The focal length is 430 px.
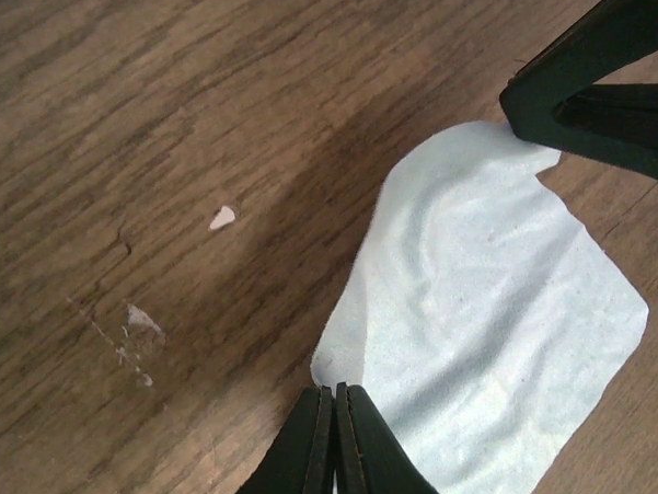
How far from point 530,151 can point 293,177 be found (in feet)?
0.23

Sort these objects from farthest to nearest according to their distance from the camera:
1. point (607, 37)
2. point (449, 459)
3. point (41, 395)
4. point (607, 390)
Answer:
point (607, 390), point (449, 459), point (41, 395), point (607, 37)

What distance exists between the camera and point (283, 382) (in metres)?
0.13

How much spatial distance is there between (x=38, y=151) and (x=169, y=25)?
51 mm

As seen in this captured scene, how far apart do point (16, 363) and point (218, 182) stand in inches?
2.86

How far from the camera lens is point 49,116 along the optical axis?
4.58 inches

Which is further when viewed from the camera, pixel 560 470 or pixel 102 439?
pixel 560 470

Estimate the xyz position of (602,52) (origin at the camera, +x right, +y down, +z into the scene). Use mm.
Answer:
(53, -38, 82)

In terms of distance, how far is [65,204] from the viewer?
117 millimetres

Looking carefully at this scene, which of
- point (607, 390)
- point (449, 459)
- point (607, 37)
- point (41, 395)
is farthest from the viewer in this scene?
point (607, 390)

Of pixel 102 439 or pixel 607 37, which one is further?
pixel 102 439

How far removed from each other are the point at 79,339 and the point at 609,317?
0.606ft

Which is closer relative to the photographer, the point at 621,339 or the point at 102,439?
the point at 102,439

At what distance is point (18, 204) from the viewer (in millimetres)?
114

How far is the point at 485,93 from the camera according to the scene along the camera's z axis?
0.500 feet

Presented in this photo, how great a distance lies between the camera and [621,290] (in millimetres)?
167

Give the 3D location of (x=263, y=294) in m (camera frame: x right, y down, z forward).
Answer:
(-0.020, 0.014, 0.131)

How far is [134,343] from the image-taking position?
0.12 metres

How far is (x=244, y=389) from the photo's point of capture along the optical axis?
0.13 metres

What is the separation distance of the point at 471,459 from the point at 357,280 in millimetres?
77

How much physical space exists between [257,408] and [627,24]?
128 mm

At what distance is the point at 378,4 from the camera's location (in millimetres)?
142

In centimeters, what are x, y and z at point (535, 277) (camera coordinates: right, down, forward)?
(7.5, 1.1, 15.4)
